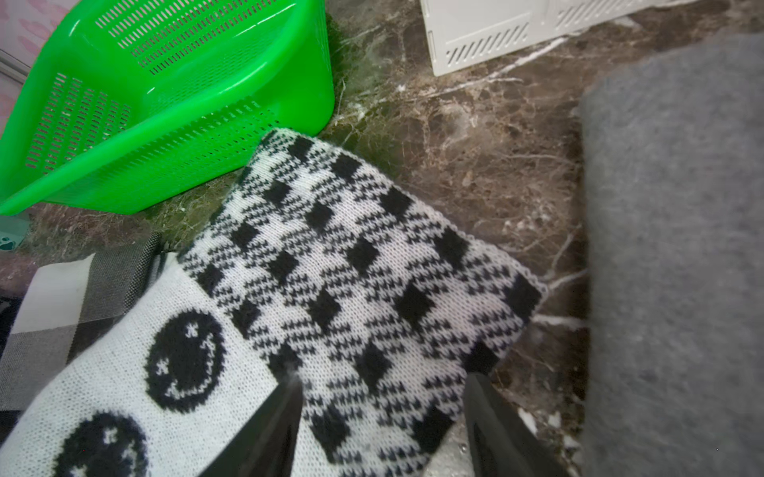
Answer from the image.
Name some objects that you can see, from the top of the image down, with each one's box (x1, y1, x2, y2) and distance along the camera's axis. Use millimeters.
green plastic basket: [0, 0, 334, 215], 371 mm
white plastic basket: [420, 0, 665, 76], 204 mm
black and white knit scarf: [0, 130, 546, 477], 175 mm

